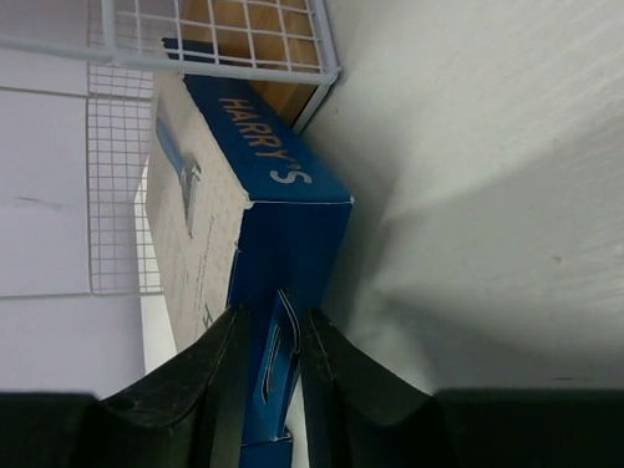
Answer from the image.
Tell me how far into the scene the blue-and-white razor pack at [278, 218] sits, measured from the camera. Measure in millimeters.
I'd say 138 millimeters.
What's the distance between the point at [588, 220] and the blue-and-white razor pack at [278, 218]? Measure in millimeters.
Best guess: 75 millimeters.
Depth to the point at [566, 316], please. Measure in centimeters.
I'd say 10.0 centimeters.
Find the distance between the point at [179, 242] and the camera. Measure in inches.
About 8.3 inches.
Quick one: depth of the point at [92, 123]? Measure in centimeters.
That's 57.4 centimeters.
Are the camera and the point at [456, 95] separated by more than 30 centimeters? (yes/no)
No
